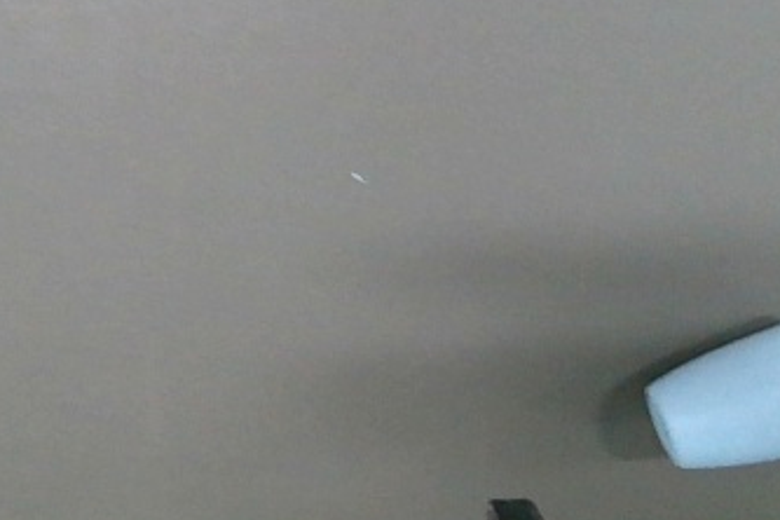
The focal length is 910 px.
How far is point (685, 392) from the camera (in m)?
0.548
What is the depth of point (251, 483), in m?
0.603
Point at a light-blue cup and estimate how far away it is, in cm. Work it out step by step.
Location: (778, 394)
Edge pixels: (737, 340), (776, 458)
Span in the image = √((776 − 737)² + (458 − 340)²) = 124 px
True span ≈ 7.2 cm
Distance from the camera = focal length × true span / span in the image = 910 × 7.2 / 124 = 52.8 cm
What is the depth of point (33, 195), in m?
0.565
